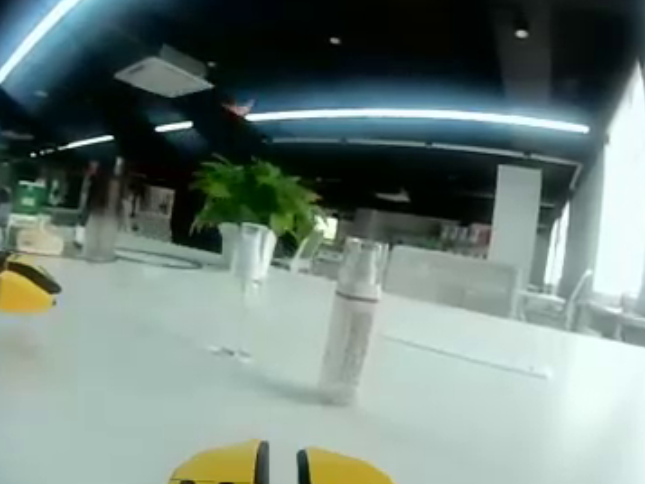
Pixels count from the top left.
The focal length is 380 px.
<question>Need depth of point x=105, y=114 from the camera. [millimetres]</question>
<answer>Seen from the camera, point x=105, y=114 lies at a depth of 4636 mm.</answer>
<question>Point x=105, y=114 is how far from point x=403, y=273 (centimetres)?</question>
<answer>A straight line from point x=403, y=273 to point x=105, y=114 would be 510.6 cm long.</answer>
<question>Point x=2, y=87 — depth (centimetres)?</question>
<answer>The distance between the lens and point x=2, y=87 is 372.4 cm.</answer>
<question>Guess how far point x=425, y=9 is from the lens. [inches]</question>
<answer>Along the camera's viewing axis, point x=425, y=9 is 97.5 in out.</answer>
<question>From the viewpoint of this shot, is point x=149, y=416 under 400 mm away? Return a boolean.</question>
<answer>true</answer>
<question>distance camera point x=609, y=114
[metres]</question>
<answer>The distance from the camera to point x=609, y=114 is 3.092 m.</answer>
